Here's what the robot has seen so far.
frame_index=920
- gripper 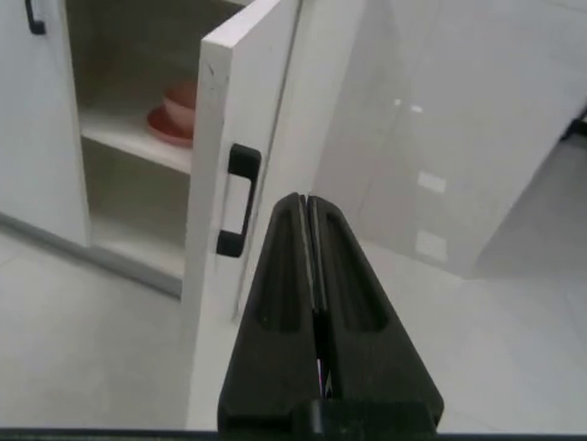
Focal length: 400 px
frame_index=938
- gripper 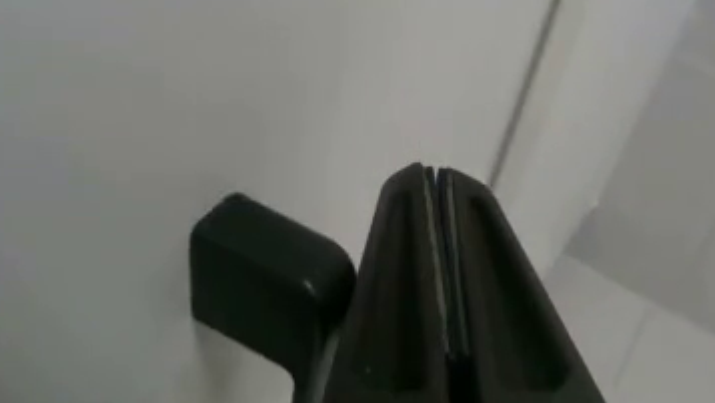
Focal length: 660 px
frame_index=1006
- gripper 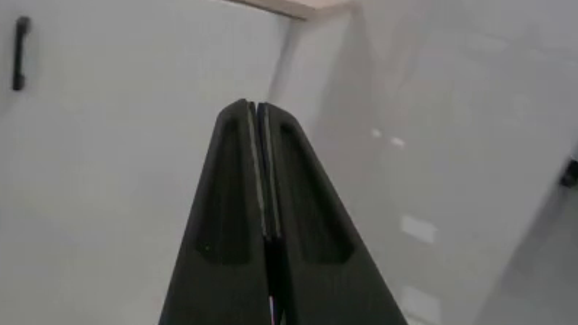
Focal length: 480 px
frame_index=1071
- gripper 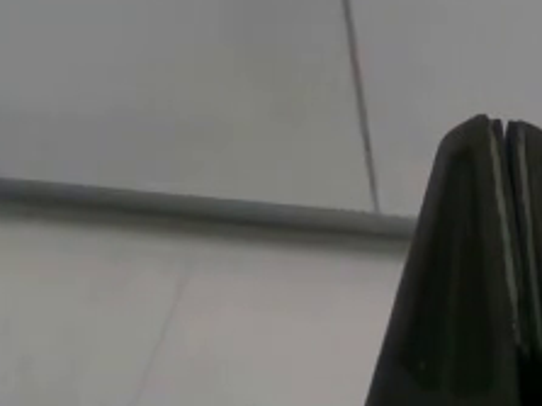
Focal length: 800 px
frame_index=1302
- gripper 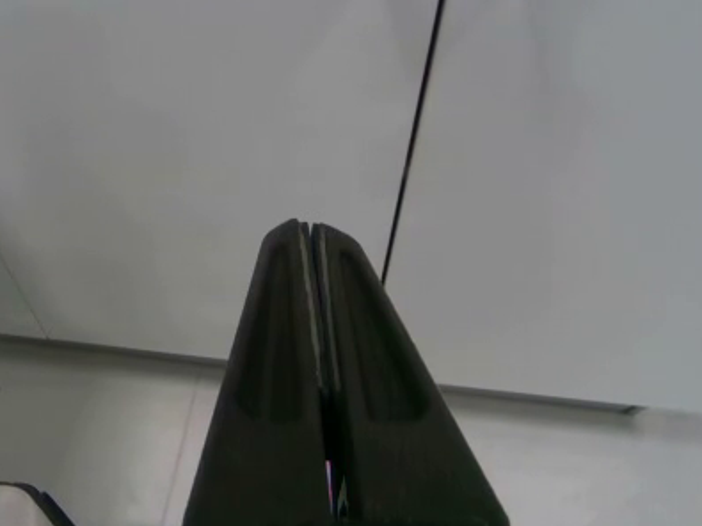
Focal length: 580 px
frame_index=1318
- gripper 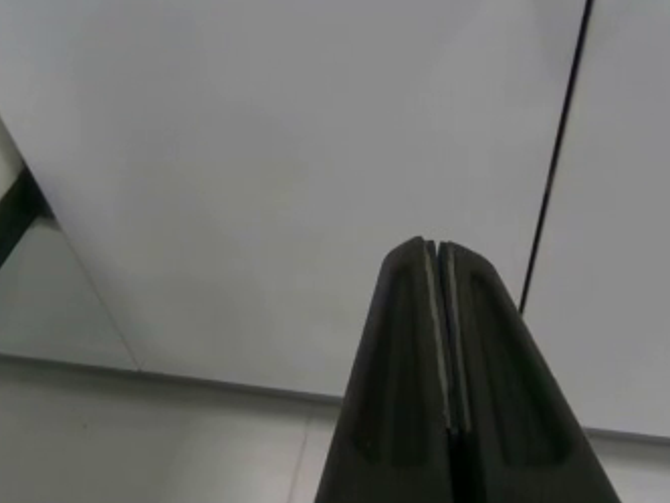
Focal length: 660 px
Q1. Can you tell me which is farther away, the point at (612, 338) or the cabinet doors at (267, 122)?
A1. My answer is the point at (612, 338).

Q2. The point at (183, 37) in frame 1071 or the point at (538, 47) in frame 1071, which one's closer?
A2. Should be the point at (538, 47) in frame 1071.

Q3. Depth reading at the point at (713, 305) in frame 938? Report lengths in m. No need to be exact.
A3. I'd estimate 0.95 m.

